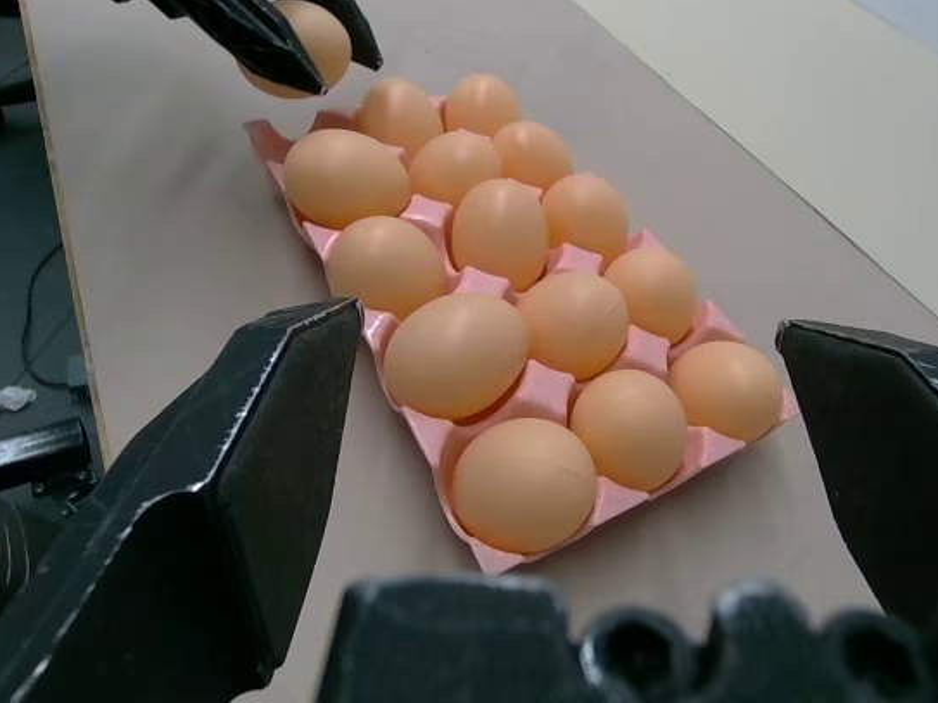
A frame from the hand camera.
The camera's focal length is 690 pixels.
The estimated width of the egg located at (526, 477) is 4.2 cm.
